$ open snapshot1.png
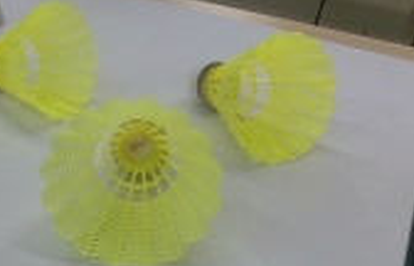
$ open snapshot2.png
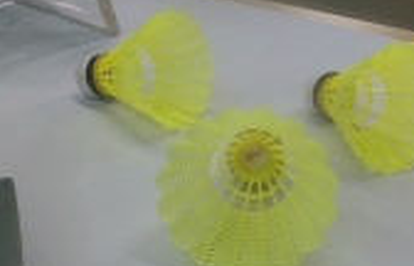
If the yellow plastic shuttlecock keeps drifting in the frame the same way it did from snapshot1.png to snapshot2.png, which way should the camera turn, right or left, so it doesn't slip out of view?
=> Right
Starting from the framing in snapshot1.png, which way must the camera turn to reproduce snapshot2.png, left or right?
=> Left
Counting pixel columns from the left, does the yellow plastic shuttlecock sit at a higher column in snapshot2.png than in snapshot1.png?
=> Yes
